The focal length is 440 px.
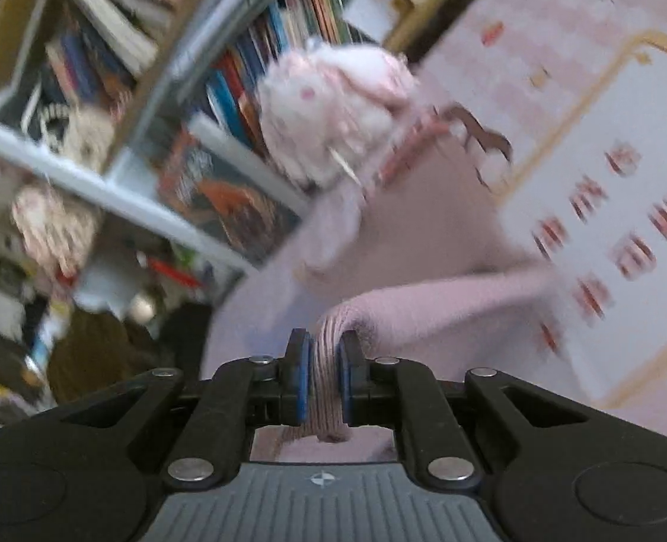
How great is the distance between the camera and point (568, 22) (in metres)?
0.328

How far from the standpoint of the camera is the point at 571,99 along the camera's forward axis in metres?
0.303

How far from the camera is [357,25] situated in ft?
1.924

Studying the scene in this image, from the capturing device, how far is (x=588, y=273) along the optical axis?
24.5cm

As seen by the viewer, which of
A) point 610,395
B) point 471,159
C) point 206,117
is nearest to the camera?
point 610,395

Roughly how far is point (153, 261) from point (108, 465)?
0.866 m

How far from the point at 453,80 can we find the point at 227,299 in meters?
0.623

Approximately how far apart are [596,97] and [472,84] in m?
0.180

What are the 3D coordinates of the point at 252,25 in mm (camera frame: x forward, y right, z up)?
(597, -123, 374)

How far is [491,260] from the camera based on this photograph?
0.314 meters

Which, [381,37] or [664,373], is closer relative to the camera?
[664,373]

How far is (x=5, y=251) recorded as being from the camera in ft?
3.730

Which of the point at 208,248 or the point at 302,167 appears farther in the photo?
the point at 208,248

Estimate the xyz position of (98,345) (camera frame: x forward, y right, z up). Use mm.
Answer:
(836, -492, -165)

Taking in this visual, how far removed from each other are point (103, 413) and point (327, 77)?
1.723ft

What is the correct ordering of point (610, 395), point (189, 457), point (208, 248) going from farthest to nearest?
point (208, 248)
point (610, 395)
point (189, 457)

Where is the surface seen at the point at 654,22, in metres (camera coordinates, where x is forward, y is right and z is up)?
(0.238, 0.256, 0.187)

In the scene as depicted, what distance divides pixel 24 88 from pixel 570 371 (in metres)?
0.957

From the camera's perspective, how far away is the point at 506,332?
277 mm

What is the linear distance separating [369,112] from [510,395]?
0.519m

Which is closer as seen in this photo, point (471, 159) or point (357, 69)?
point (471, 159)

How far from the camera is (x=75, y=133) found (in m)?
0.630

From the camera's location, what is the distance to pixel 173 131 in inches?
35.86
